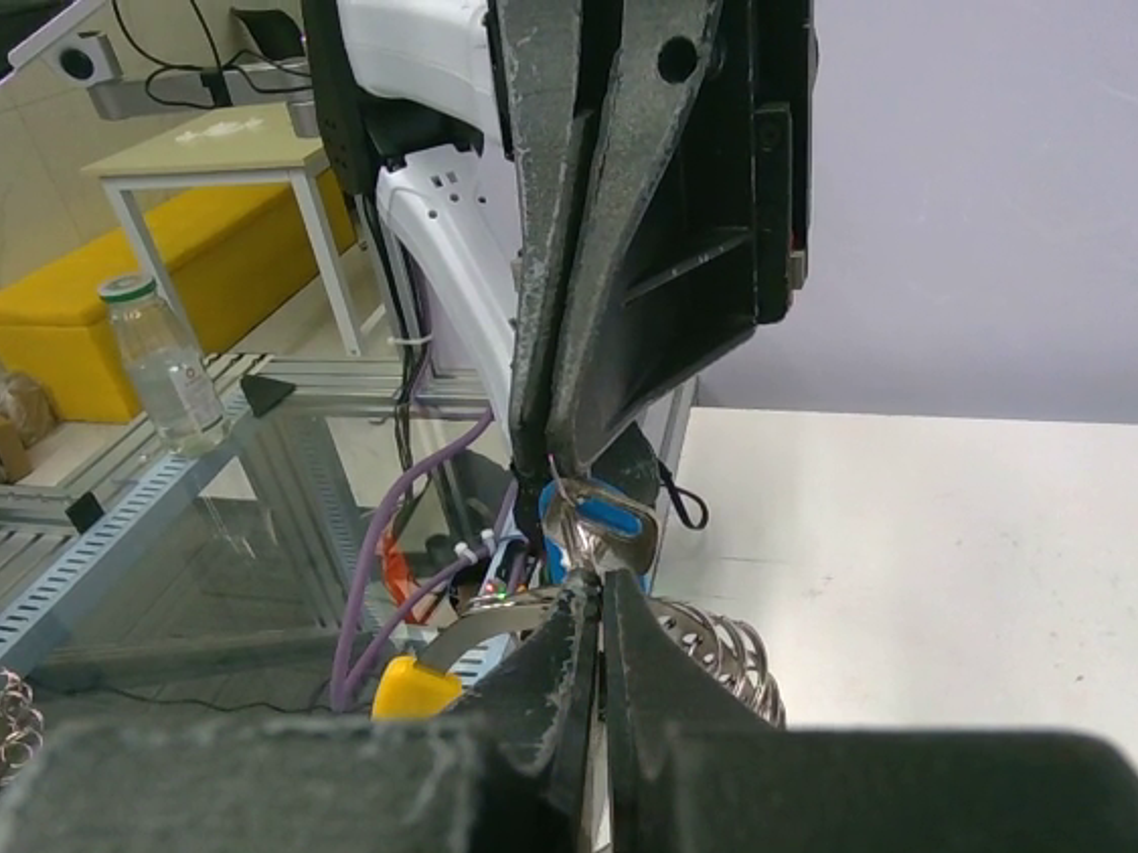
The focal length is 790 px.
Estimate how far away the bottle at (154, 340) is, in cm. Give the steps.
True span ≈ 16.8 cm
Endpoints: (125, 277), (205, 450)
Span in the image = √((205 - 125)² + (450 - 277)²) = 191 px
Depth = focal length × true span / span in the image = 790 × 16.8 / 191 = 69.5 cm
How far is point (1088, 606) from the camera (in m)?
0.520
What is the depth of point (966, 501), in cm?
61.4
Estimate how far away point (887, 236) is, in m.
0.680
